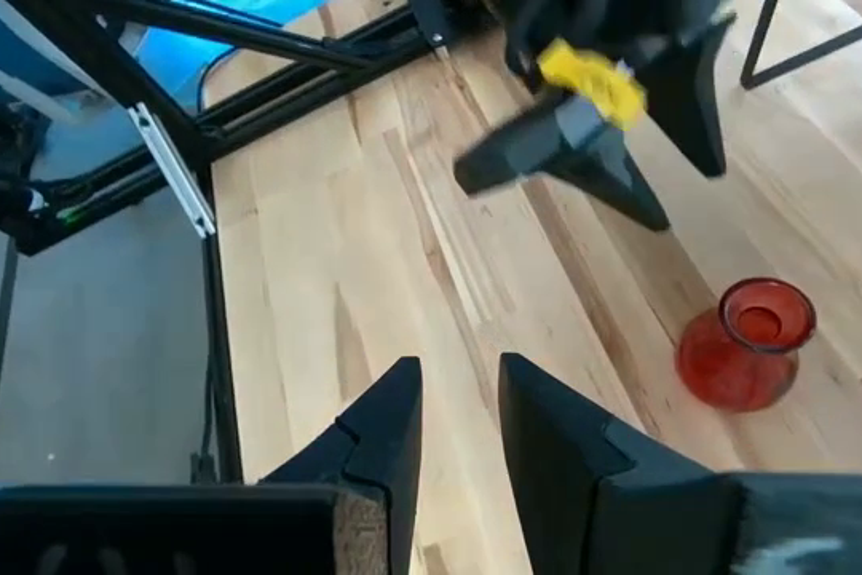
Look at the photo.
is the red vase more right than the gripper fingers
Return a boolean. True
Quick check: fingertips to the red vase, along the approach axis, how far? Roughly 0.145 metres ahead of the tips.
